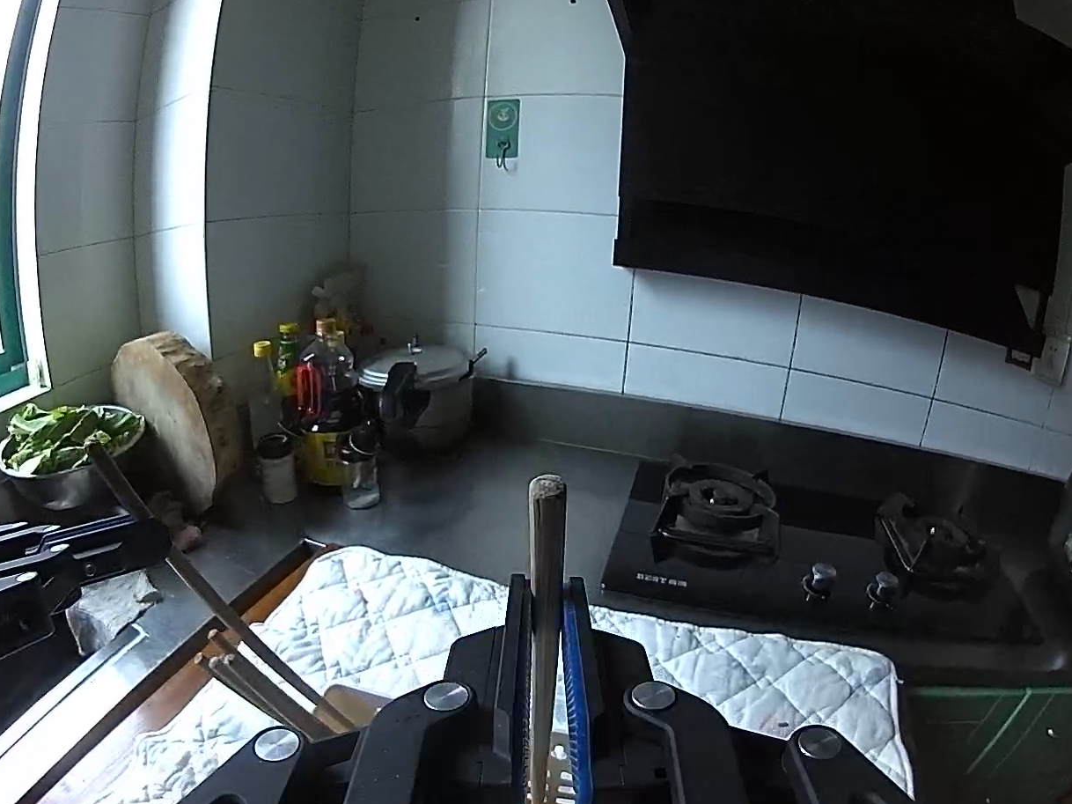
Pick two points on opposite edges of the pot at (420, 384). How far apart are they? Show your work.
Physical size ≈ 19.8 cm
Edges: (408, 448), (425, 345)
Apparent size = √((425 − 408)² + (448 − 345)²) = 104 px
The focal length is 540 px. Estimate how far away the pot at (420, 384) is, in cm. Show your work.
Distance = focal length × physical size / apparent size = 540 × 19.8 / 104 = 102.8 cm
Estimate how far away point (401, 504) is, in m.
0.873
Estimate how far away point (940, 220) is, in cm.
68.7
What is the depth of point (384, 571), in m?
0.667
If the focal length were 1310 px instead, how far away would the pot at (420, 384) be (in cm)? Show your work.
Distance = focal length × physical size / apparent size = 1310 × 19.8 / 104 = 249.4 cm
